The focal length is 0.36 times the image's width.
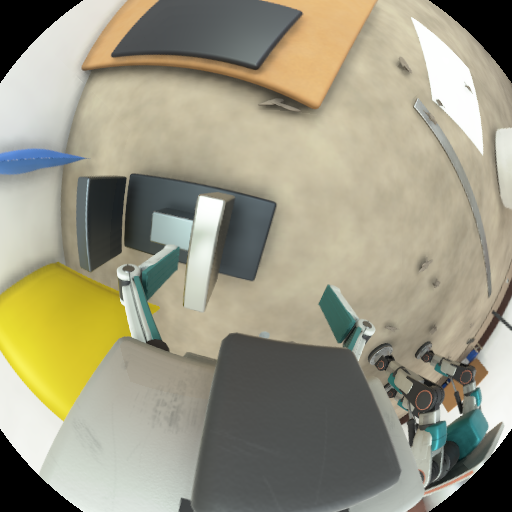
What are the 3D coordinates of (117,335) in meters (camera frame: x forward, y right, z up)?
(0.246, -0.247, -0.142)

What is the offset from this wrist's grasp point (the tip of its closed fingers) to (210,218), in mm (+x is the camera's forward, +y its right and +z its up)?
(5, -42, 57)

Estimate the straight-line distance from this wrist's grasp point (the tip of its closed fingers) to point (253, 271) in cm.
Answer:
16.1

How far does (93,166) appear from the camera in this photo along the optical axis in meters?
0.283

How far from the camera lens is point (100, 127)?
0.817 feet

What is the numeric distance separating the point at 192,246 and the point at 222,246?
7.0cm

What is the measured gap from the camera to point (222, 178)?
310 mm

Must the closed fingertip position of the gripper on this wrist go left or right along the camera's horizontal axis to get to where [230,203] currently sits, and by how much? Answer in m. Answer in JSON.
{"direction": "left", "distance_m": 0.027}

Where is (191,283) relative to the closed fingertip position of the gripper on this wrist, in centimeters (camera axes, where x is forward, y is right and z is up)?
(3.1, -7.1, -1.1)

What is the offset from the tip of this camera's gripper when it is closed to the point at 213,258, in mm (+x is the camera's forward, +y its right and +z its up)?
(22, -42, 17)

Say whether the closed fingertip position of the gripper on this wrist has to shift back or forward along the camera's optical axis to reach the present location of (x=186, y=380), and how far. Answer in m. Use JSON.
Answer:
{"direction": "back", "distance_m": 0.133}

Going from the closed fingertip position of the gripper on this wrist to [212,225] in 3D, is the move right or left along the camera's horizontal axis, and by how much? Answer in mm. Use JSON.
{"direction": "left", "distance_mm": 40}

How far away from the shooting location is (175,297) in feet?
1.306

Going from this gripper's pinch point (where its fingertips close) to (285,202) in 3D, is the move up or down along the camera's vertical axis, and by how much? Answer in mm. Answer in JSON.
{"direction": "up", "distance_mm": 117}

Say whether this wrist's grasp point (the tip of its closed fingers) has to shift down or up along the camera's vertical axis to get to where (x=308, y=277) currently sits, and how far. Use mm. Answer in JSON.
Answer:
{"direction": "down", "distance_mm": 25}

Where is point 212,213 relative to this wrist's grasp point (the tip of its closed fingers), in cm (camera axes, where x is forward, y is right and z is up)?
(0.3, -4.0, 6.2)

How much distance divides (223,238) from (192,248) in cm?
6.0

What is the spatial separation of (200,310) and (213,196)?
0.135 m

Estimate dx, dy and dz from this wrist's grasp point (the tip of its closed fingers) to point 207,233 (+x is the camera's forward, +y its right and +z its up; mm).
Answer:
(11, -46, 43)

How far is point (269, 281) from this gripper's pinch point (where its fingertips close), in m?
0.215
